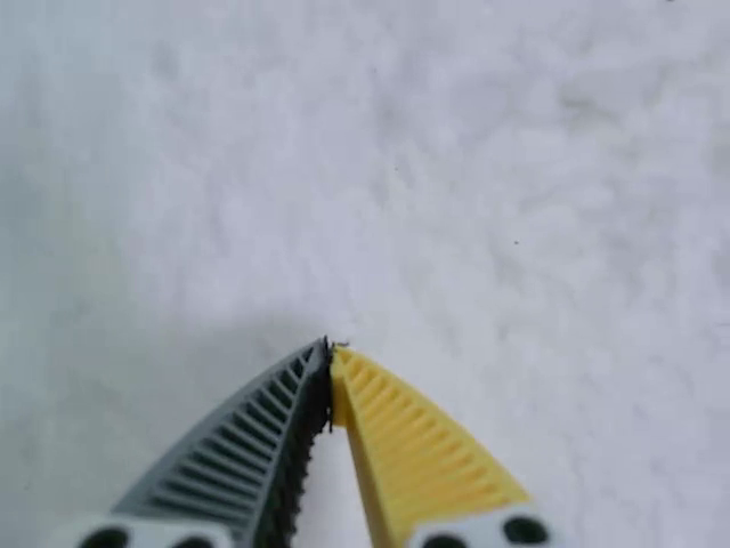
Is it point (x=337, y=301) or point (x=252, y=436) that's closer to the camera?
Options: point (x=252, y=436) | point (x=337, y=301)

point (x=252, y=436)

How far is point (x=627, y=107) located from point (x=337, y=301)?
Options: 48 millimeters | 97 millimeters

97 millimeters

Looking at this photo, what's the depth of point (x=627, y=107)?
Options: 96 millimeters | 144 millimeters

144 millimeters

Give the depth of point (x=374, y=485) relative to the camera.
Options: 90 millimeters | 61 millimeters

90 millimeters

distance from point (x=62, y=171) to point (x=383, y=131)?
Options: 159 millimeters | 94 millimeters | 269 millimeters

94 millimeters

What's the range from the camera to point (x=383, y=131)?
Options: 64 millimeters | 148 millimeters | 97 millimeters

148 millimeters

